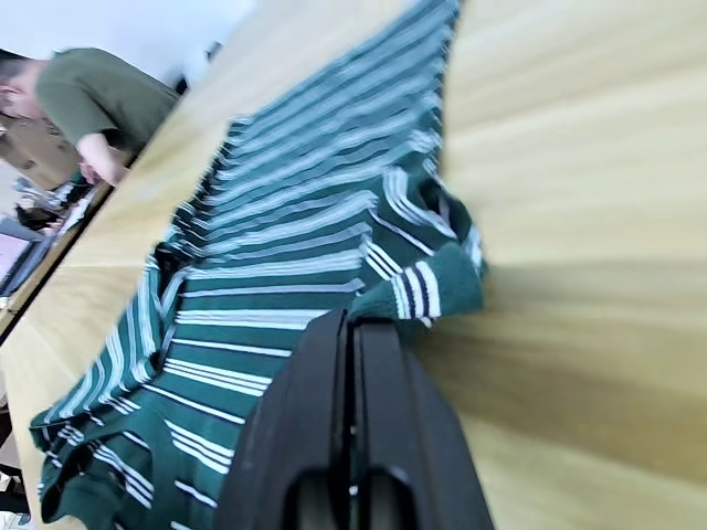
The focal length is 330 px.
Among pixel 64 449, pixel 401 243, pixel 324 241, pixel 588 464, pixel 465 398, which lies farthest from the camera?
pixel 64 449

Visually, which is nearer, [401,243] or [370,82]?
[401,243]

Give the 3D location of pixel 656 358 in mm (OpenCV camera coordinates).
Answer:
(85, 21, 94)

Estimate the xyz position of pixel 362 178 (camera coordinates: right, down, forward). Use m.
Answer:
(0.005, -0.066, 0.208)

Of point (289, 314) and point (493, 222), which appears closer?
point (493, 222)

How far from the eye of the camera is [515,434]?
10.4 cm

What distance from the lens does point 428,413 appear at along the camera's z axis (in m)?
0.07

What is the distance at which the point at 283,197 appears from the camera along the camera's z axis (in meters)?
0.26

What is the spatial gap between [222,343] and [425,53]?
9.46 inches

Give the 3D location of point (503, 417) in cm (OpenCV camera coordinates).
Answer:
(4.7, 4.3, 10.8)

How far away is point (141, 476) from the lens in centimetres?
18.7

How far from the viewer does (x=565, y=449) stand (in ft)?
0.32

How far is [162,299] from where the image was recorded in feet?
0.94

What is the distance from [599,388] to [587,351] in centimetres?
1.1

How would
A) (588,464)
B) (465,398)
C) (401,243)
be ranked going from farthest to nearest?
1. (401,243)
2. (465,398)
3. (588,464)

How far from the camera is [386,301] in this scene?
3.99 inches

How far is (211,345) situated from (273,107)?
0.957 feet

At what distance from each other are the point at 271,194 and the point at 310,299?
13.5 cm

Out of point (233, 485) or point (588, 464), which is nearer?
point (233, 485)

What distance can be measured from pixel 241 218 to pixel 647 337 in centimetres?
27.4

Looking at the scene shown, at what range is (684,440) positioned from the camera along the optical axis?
83 millimetres

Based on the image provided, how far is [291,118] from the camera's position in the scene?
33.4 cm

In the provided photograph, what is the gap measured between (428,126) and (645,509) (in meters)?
0.19
